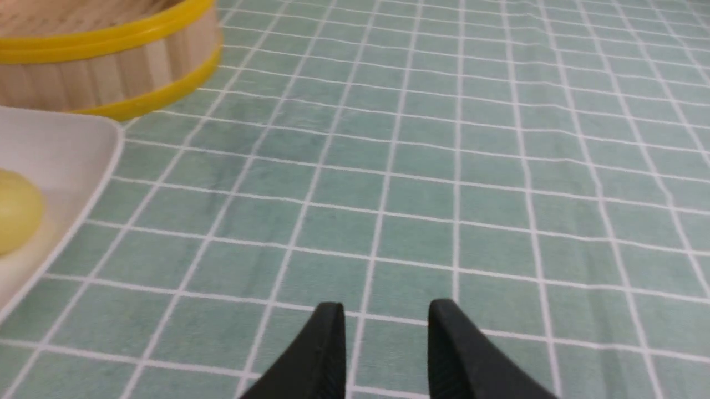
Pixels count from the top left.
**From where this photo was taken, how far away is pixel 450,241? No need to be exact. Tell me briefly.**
In camera coordinates, pixel 450,241 has a depth of 30 cm.

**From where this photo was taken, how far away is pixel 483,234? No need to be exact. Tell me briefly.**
In camera coordinates, pixel 483,234 has a depth of 31 cm.

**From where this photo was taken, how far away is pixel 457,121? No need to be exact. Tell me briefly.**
In camera coordinates, pixel 457,121 has a depth of 40 cm.

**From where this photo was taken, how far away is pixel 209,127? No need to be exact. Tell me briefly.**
In camera coordinates, pixel 209,127 has a depth of 38 cm.

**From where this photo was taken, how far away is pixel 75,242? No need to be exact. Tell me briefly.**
In camera coordinates, pixel 75,242 has a depth of 28 cm.

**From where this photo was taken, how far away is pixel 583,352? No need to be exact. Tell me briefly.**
In camera coordinates, pixel 583,352 has a depth of 25 cm.

